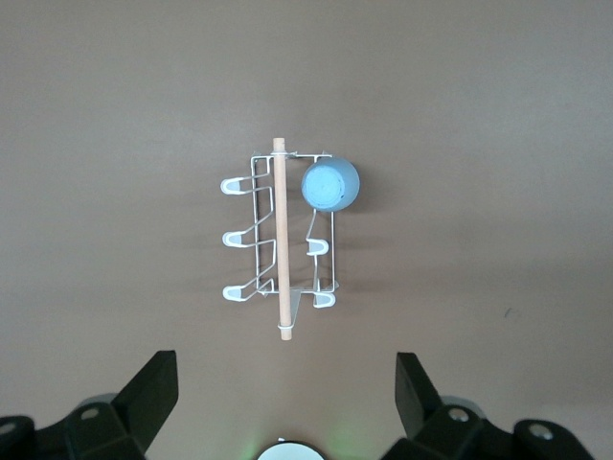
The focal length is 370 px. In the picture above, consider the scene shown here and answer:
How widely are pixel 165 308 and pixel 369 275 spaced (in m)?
0.37

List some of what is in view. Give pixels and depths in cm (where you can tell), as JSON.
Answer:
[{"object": "cup", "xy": [330, 185], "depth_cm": 44.8}, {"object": "holder", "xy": [256, 240]}]

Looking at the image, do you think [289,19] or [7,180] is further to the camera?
[7,180]

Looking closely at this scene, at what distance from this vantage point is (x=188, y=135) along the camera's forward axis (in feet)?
2.00

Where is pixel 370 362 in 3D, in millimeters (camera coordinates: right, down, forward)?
(108, 228, 658)

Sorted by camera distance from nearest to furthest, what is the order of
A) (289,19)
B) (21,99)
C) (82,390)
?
(289,19) → (21,99) → (82,390)

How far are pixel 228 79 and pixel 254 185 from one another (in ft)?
0.57

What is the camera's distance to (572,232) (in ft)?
1.97

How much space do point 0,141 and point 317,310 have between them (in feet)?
2.01

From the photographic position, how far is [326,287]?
636 millimetres

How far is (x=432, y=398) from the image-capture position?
0.12m

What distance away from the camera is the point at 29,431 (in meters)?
0.10

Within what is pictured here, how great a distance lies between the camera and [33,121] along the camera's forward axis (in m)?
0.62

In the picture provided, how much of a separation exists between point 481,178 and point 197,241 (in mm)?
482

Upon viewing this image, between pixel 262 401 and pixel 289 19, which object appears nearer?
pixel 289 19

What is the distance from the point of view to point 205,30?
1.905 ft

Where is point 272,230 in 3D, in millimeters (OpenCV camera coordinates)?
(-62, -6, 628)

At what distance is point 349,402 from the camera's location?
673mm
